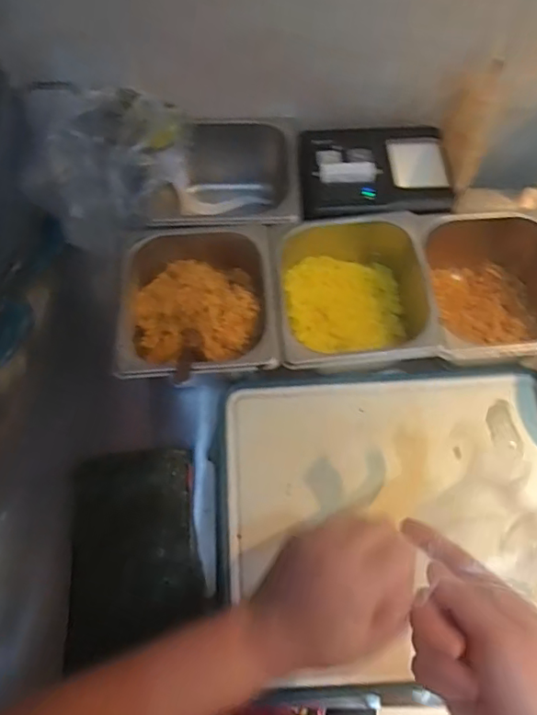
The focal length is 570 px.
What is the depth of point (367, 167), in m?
0.64
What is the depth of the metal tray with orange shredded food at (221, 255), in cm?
61.8
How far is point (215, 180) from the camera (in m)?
0.65
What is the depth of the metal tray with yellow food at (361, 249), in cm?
62.3
